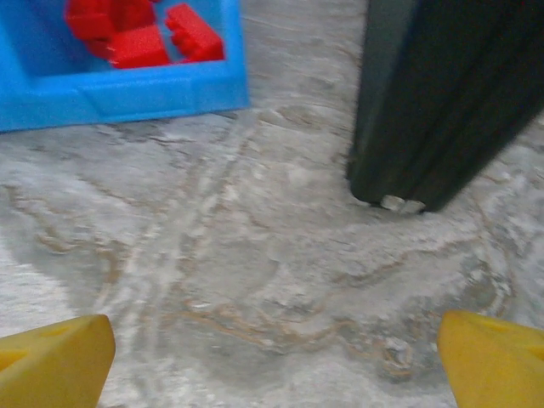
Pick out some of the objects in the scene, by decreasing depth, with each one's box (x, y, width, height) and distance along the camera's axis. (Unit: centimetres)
1. red toy brick: [166, 3, 58, 60], 26.6 cm
2. red toy brick: [110, 25, 61, 44], 26.0 cm
3. red toy brick: [65, 0, 50, 40], 25.6 cm
4. blue plastic tray: [0, 0, 249, 131], 21.7 cm

